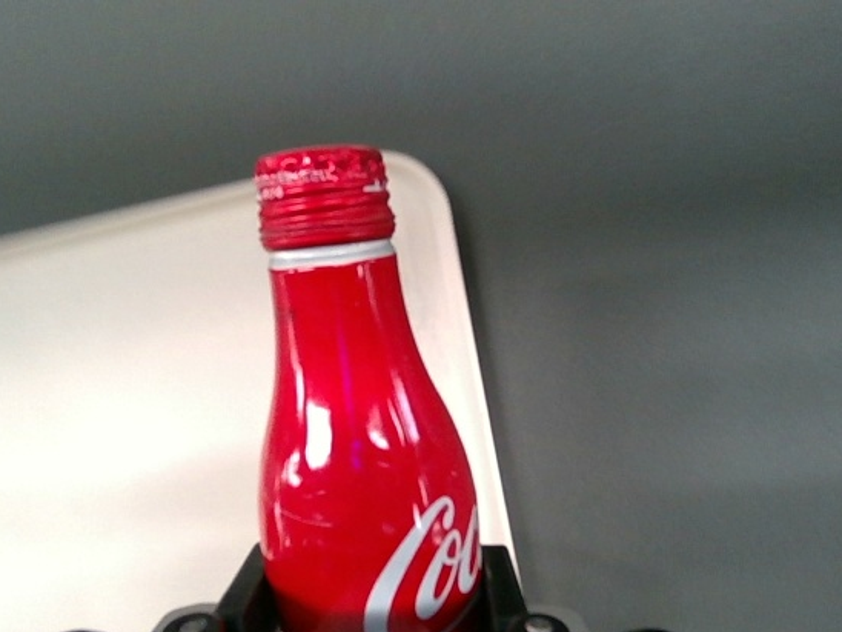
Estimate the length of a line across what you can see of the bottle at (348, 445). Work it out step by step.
Actual size ≈ 3.9 cm
Endpoints: (264, 455), (456, 434)
Size in pixels = √((456 − 264)² + (455 − 434)²) = 193 px
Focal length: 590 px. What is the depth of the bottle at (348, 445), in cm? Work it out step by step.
Distance from the camera = focal length × actual size ÷ size in pixels = 590 × 3.9 ÷ 193 = 11.9 cm
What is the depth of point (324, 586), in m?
0.115
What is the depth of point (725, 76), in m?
0.280
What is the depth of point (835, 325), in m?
0.277
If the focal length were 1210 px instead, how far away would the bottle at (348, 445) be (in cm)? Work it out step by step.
Distance from the camera = focal length × actual size ÷ size in pixels = 1210 × 3.9 ÷ 193 = 24.5 cm
